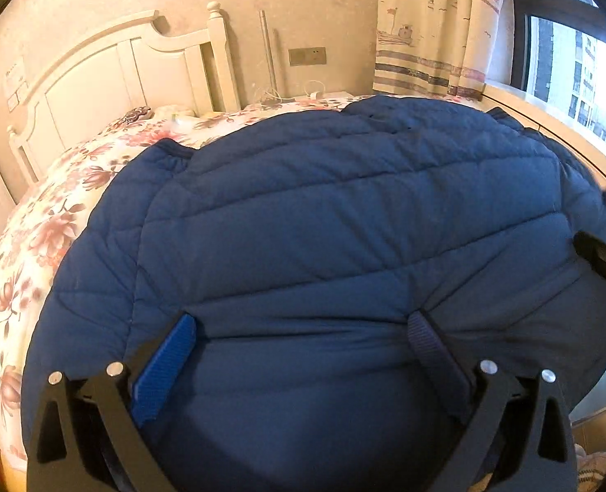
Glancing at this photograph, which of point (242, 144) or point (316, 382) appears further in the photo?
point (242, 144)

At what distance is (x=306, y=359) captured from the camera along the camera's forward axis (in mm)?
102

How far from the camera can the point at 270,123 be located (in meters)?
0.196

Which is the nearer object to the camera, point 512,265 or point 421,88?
point 512,265

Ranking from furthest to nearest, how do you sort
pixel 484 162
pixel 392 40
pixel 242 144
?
pixel 392 40, pixel 242 144, pixel 484 162

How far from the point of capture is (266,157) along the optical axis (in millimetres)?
151

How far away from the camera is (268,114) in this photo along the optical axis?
0.424 m

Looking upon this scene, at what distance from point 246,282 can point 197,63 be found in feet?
3.893

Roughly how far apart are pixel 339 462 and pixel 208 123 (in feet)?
1.760

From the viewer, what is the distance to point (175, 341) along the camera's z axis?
3.47 inches

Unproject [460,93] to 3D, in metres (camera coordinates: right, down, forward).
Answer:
(0.424, -0.410, 0.494)

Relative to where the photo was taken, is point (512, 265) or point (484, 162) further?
point (484, 162)

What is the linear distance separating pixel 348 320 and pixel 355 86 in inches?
51.39

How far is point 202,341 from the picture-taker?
4.35 inches

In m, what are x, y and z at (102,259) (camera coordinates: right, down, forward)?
(-0.126, 0.008, 0.122)

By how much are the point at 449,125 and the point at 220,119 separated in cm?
43.1

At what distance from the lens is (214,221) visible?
128 millimetres

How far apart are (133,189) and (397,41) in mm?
1034

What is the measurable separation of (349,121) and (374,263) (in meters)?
0.120

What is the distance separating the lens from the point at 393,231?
120 millimetres

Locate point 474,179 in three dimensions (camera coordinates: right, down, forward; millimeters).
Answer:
(105, -41, 125)

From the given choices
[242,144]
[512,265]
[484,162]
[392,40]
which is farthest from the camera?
[392,40]

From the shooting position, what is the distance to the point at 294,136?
0.562 feet
